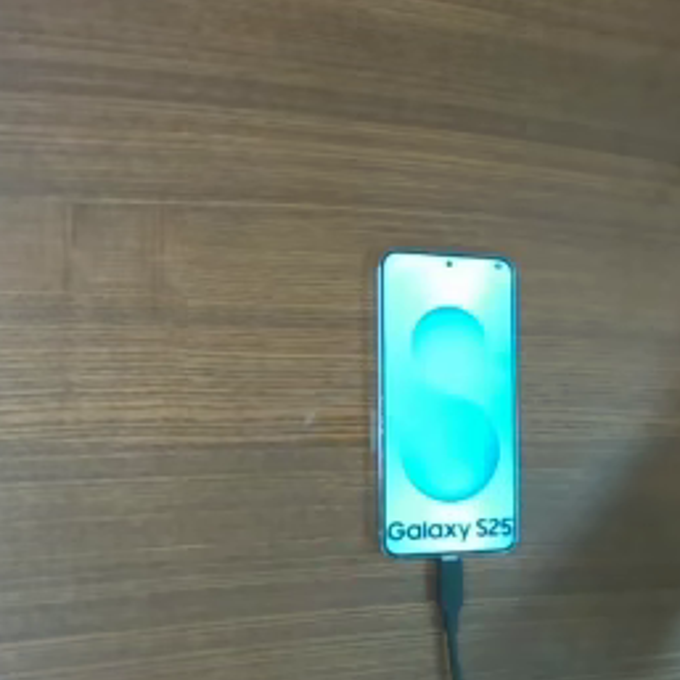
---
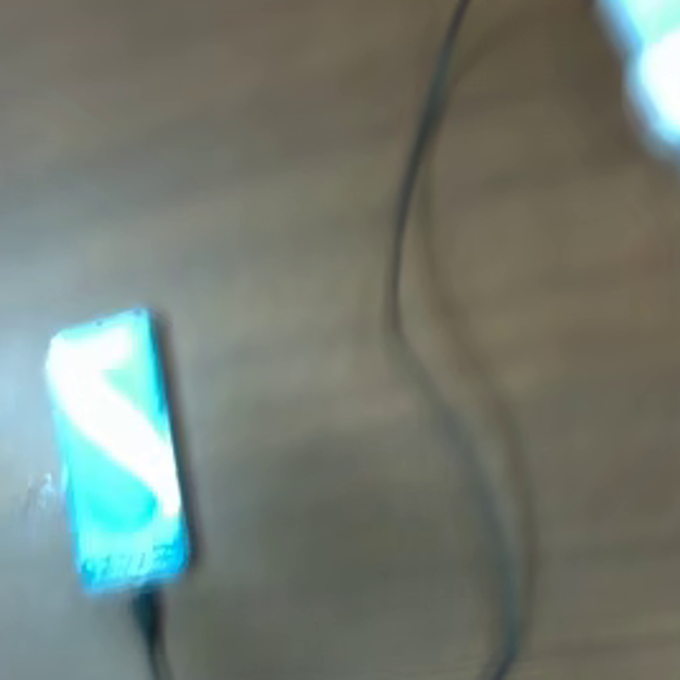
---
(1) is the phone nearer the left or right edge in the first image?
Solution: Right
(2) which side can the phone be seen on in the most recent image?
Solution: Left
